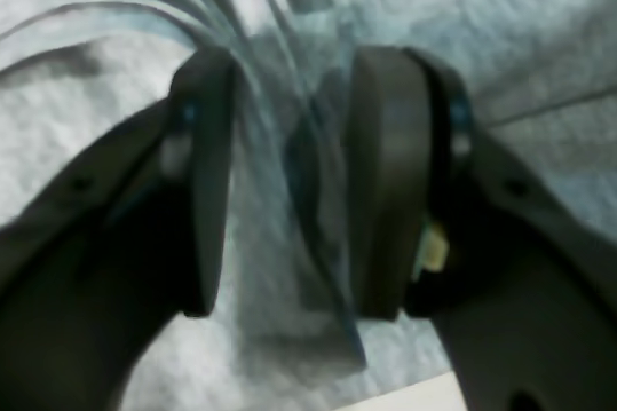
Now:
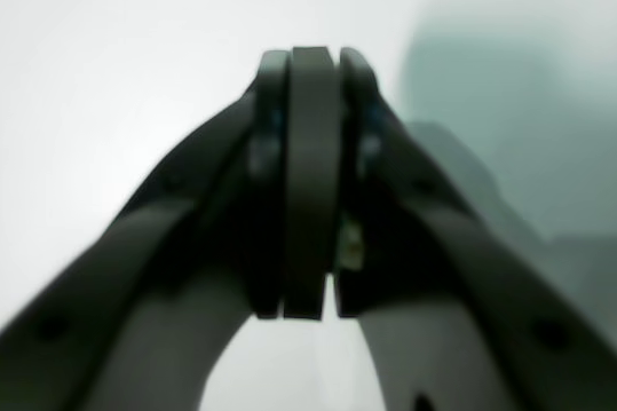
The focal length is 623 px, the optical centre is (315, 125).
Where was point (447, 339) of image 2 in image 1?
on the gripper
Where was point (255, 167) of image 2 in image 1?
on the gripper
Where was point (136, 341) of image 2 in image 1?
on the gripper
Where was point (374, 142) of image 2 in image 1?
on the gripper
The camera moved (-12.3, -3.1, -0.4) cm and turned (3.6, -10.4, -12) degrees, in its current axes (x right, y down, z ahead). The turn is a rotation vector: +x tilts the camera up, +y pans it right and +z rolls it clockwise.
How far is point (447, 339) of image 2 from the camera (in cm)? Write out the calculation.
Same point in image 1: it moves with the camera, so can't triangulate
Depth by eye ≈ 7.3 cm
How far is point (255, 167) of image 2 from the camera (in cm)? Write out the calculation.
Same point in image 1: it moves with the camera, so can't triangulate
Depth by eye ≈ 9.6 cm
